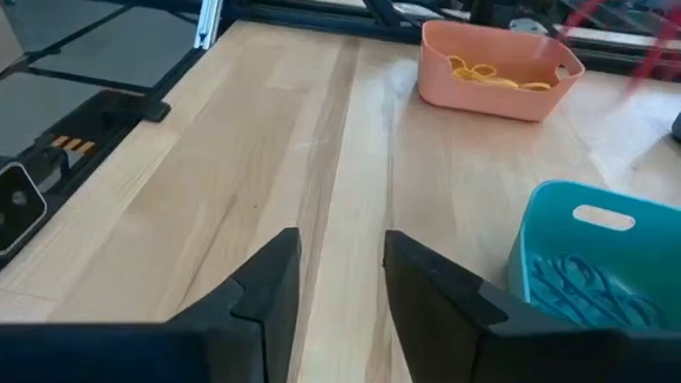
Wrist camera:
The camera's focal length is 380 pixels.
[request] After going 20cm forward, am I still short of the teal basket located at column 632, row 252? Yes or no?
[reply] No
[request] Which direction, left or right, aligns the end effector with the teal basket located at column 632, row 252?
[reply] Relative to the gripper, the teal basket located at column 632, row 252 is on the right.
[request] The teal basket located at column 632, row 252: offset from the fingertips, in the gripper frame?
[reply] Measured from the fingertips in gripper coordinates, the teal basket located at column 632, row 252 lies 18.8cm to the right, 6.6cm down and 10.4cm forward.
